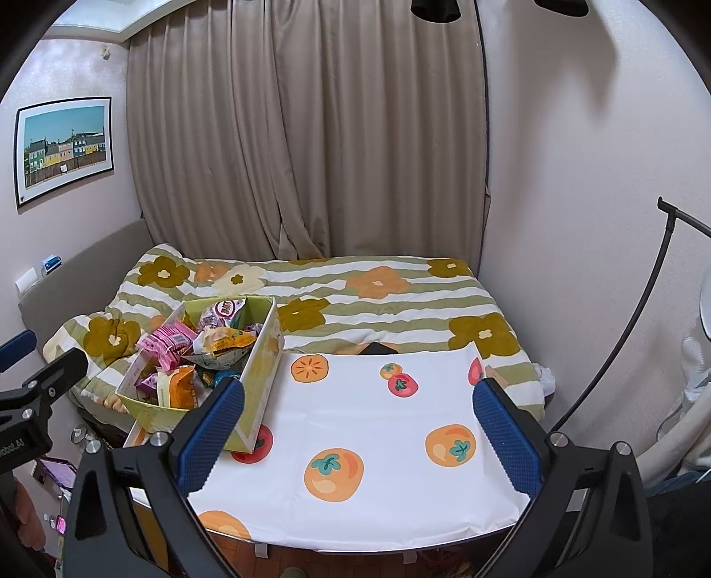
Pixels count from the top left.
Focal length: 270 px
The z-distance from the camera to the point at column 508, row 423 is 0.079 m.
From the viewpoint of this photo, the point at column 196, row 389 is 0.396 m away.
By my estimate, the point at column 304, row 262 is 1.439 m from the camera.
The photo places the point at column 201, row 222 at a depth of 1.483 m.
The point at column 421, row 82 has a depth from the camera of 1.058 m.
